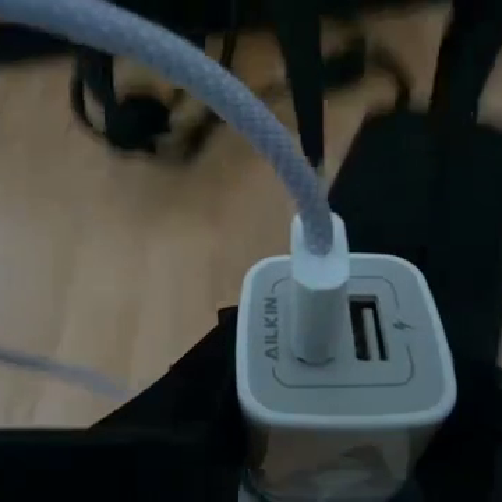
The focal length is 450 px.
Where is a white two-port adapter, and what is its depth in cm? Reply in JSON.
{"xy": [347, 391], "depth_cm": 6.8}
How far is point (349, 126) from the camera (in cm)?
31.5
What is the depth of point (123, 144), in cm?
29.2
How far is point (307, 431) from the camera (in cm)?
6.6
